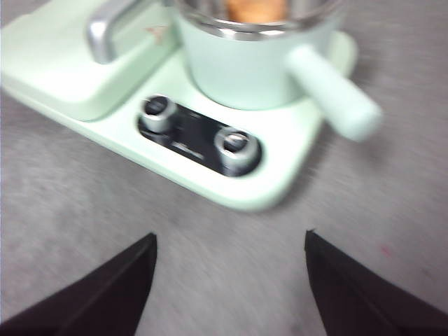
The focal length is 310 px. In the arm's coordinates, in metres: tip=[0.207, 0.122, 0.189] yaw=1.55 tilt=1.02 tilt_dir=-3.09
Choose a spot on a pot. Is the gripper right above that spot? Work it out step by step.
Pot: at (241, 66)
Where the gripper would land: (250, 329)
Gap right in the picture ≈ 0.003 m
Gap up in the picture ≈ 0.181 m
Picture right, in the arm's axes = (cos(yaw), sin(yaw)) = (cos(1.55), sin(1.55)) = (0.021, 1.000)
Picture up, in the arm's axes = (-sin(yaw), cos(yaw)) = (-1.000, 0.021)
Move = gap right × picture right + gap up × picture up = 0.003 × (0.021, 1.000) + 0.181 × (-1.000, 0.021) = (-0.181, 0.007) m
Goal = tip + move = (0.207, 0.122) + (-0.181, 0.007) = (0.026, 0.129) m
Length of the move = √((-0.181)² + 0.007²) = 0.181 m
Lined up (within 0.02 m)? 0.181 ≥ 0.02, so no
